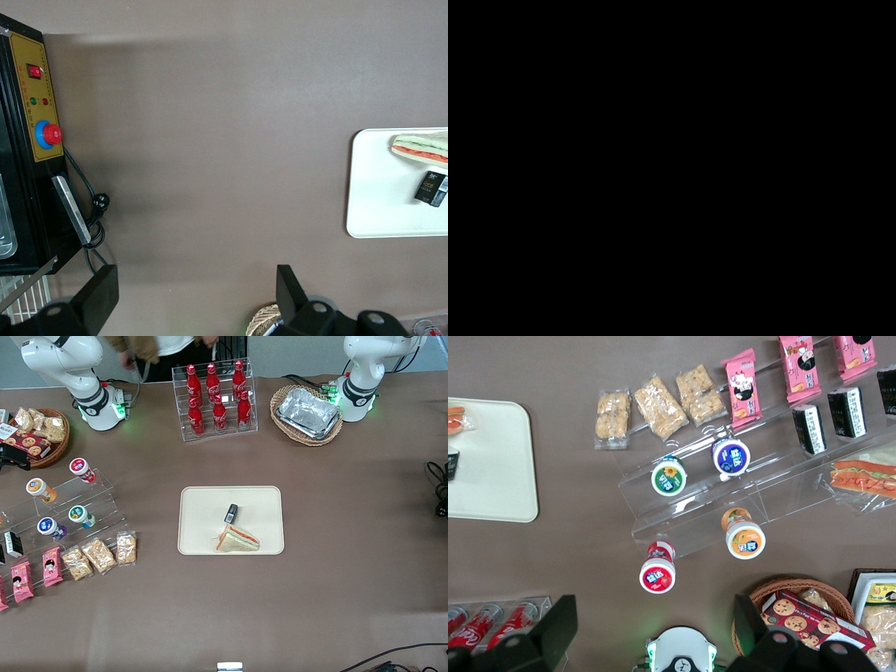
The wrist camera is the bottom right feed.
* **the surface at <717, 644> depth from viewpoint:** 74.1cm
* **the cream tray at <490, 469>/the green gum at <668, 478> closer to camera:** the green gum
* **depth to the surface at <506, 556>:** 66.9cm
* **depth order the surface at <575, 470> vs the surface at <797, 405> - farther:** the surface at <575, 470>
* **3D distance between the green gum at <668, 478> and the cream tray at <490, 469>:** 44.0cm
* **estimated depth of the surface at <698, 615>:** 71.0cm
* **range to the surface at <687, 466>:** 58.7cm
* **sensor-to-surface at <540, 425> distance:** 56.9cm
